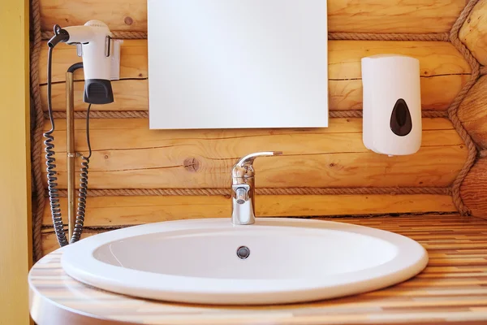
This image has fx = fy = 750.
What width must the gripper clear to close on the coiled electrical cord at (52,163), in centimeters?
10.4 centimeters
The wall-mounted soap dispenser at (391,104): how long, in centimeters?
26.1 centimeters
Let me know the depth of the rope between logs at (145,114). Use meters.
2.041 meters
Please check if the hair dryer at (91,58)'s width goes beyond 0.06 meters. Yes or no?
yes
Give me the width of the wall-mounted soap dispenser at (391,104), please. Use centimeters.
14.9 centimeters
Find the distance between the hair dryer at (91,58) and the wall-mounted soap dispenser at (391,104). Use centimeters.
78.3 centimeters
